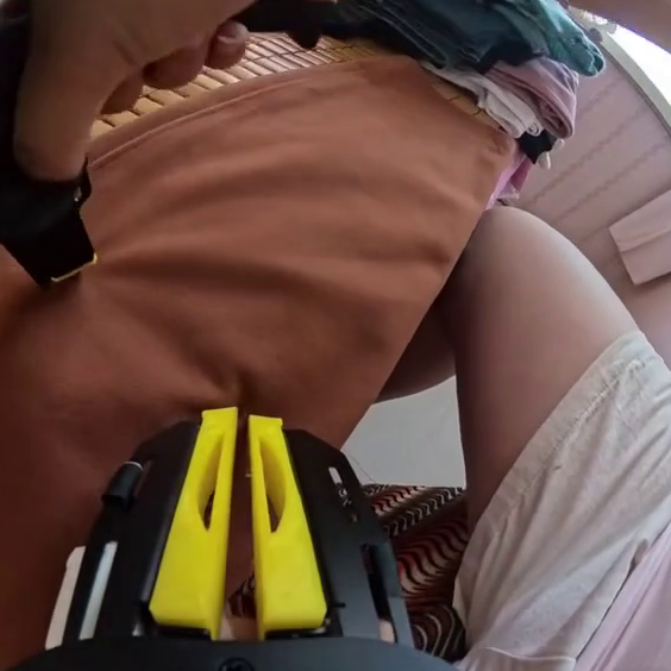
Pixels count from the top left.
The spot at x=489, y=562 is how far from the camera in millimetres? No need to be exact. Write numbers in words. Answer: two hundred eight millimetres
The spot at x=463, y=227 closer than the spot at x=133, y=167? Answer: no
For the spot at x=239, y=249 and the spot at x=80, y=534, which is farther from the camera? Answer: the spot at x=239, y=249
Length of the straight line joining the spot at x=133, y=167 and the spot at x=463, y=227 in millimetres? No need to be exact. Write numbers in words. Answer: two hundred ninety millimetres
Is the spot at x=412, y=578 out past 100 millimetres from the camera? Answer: yes
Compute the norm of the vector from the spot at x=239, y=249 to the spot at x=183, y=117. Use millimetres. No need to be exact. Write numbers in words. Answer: one hundred forty millimetres
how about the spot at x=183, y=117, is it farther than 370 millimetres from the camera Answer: no
